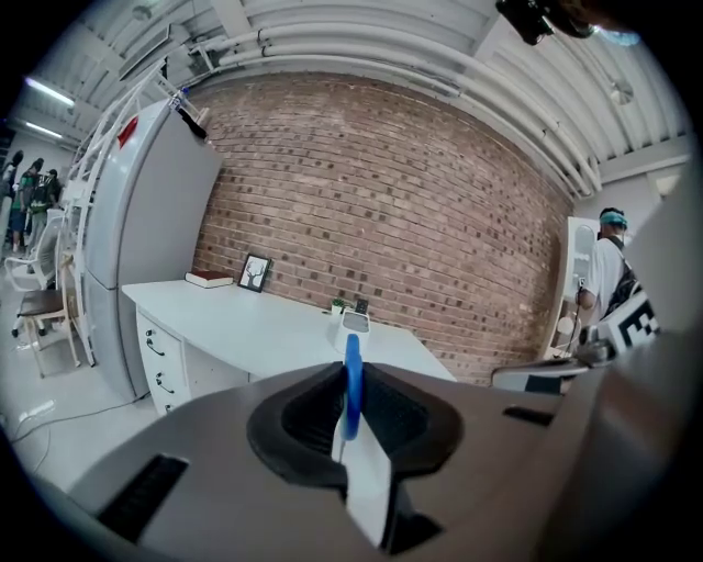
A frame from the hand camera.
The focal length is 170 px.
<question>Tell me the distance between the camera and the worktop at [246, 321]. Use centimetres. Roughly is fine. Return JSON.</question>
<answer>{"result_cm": 51}</answer>
